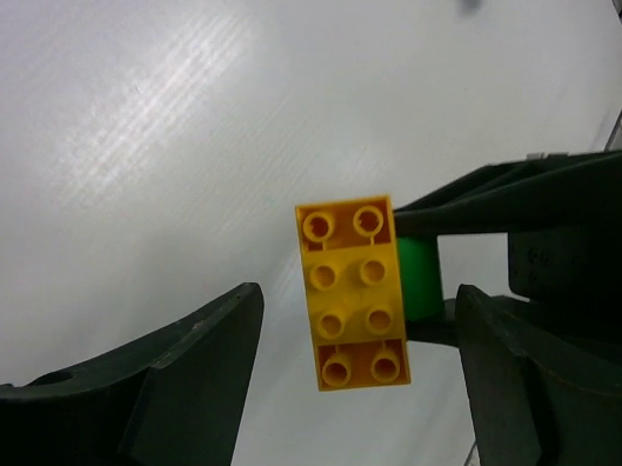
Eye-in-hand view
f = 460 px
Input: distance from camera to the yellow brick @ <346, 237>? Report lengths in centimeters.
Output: Approx. 15.0 cm
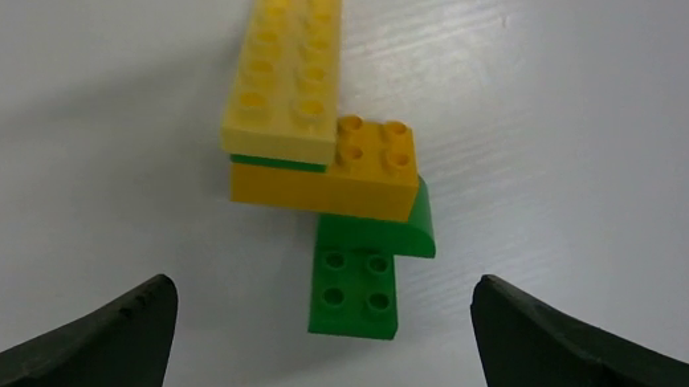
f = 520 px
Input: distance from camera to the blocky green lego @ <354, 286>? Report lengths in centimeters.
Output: Approx. 18.9 cm
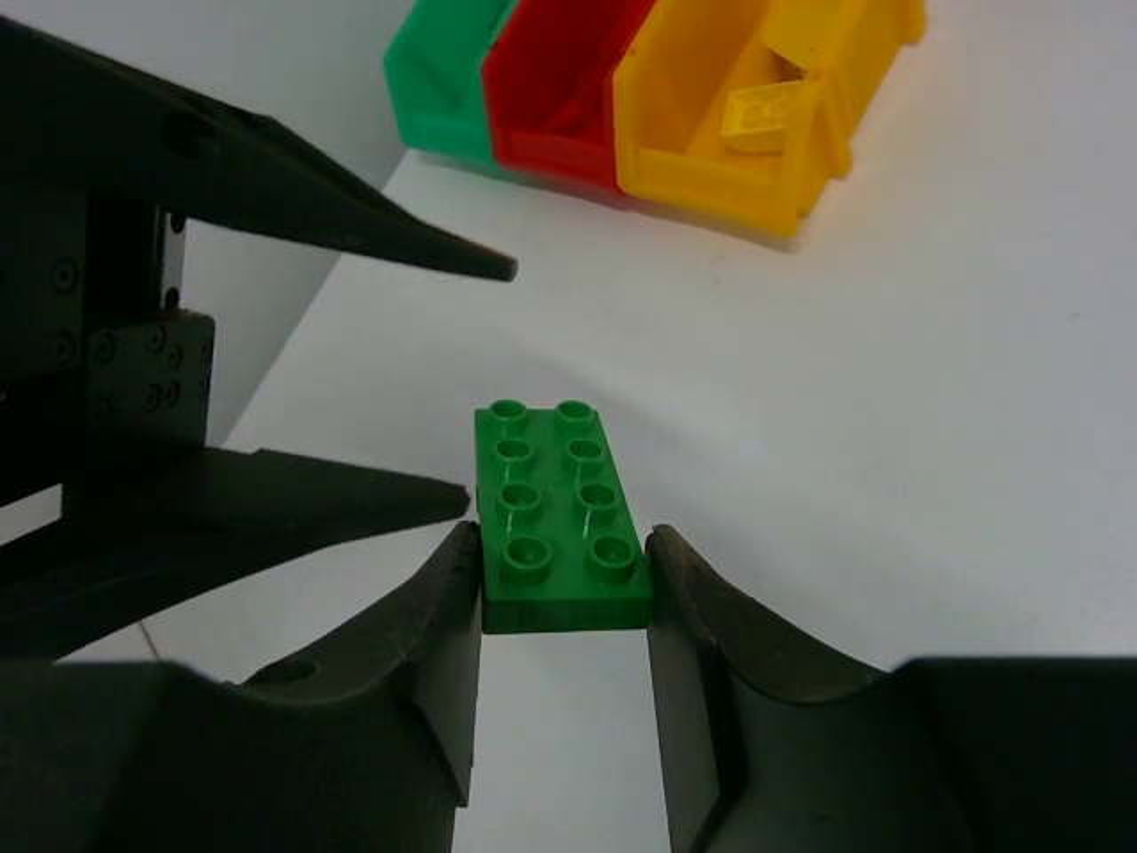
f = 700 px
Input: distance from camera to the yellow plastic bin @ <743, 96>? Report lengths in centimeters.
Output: Approx. 40.8 cm
